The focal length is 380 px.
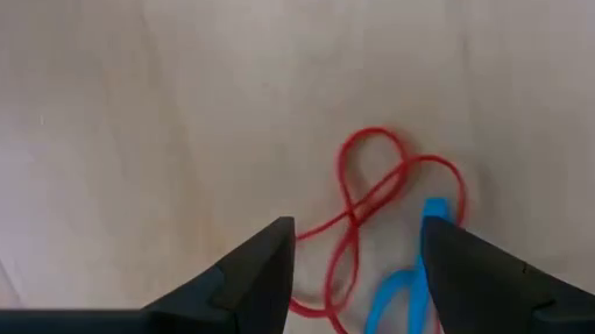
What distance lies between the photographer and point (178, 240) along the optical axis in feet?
0.440

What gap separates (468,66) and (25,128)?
0.476ft

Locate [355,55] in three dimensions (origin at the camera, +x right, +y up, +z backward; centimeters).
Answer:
(1.9, 3.5, -11.8)

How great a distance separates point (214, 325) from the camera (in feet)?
0.165

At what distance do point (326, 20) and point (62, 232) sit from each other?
115mm

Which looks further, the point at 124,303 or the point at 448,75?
the point at 124,303

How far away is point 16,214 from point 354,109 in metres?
0.120

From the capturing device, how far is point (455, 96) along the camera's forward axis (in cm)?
11.8

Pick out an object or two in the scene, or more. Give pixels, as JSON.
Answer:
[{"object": "red band", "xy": [363, 208]}, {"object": "blue band", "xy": [402, 313]}]

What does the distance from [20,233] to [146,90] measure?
68 mm

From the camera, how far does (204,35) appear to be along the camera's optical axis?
0.393 feet

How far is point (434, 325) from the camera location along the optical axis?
0.133m

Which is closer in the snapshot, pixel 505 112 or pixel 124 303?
pixel 505 112

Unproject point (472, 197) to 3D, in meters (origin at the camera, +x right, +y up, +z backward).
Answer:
(0.060, -0.010, -0.124)

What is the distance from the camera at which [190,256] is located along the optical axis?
0.135 m

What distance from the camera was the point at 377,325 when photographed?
135 mm

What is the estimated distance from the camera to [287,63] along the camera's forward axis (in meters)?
0.120
